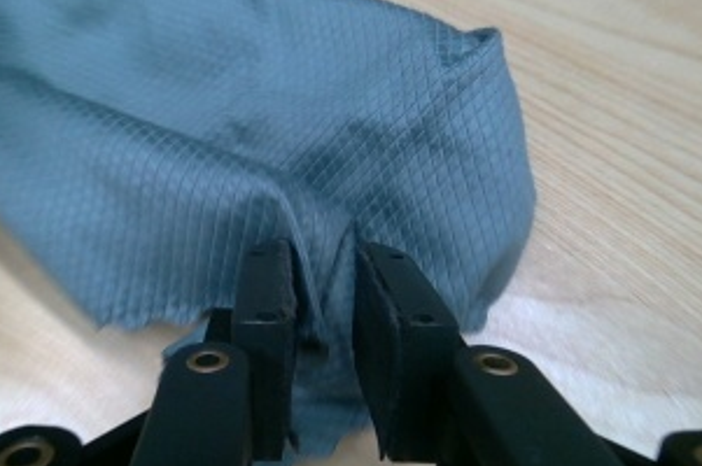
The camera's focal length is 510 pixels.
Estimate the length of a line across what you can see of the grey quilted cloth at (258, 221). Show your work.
Physical size ≈ 12.6 cm
Edges: (3, 221), (530, 221)
Size in the image = 530 - 3 = 527 px
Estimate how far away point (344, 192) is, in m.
0.119
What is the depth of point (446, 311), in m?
0.077
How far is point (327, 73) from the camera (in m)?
0.136
